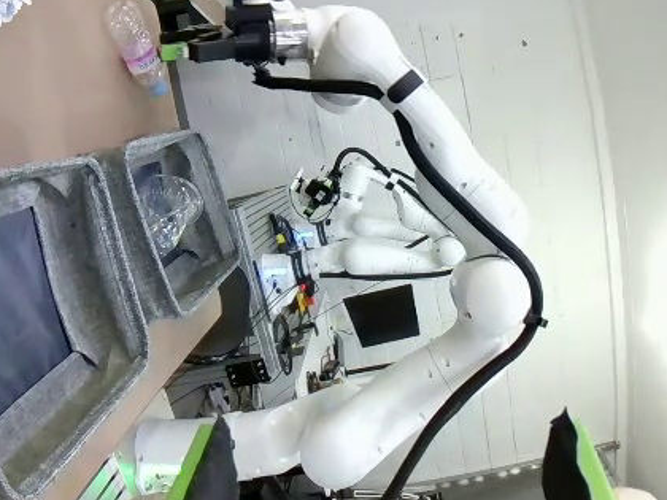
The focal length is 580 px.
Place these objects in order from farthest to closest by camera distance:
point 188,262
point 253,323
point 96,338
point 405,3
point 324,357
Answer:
1. point 405,3
2. point 324,357
3. point 253,323
4. point 188,262
5. point 96,338

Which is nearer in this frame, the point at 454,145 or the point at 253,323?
the point at 454,145

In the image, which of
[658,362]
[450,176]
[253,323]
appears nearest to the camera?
[450,176]

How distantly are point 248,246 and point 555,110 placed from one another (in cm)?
219.8

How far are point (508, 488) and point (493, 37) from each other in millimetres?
2964

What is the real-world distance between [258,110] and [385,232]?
5.267 ft

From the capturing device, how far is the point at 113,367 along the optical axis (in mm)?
568

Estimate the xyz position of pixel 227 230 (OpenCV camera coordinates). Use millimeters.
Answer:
(-170, -32, 921)

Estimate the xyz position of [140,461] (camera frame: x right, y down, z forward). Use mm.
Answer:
(-315, 337, 856)

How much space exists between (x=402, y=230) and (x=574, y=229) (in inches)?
64.83

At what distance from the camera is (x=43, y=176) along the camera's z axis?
0.494m

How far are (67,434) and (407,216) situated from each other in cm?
184.9

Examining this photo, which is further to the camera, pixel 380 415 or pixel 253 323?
pixel 253 323

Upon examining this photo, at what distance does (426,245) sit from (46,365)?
1.762 meters

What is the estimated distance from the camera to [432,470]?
12.313 ft

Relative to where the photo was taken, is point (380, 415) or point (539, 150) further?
point (539, 150)

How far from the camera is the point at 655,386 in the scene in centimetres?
290.8

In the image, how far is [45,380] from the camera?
0.494 meters

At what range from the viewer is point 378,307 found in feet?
9.530

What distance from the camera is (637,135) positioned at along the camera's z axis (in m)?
2.716

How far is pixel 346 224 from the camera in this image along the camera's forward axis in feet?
7.415

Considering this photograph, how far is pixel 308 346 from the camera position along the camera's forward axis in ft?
7.632

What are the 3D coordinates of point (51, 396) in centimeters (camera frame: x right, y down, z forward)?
(-27.0, 13.5, 49.3)
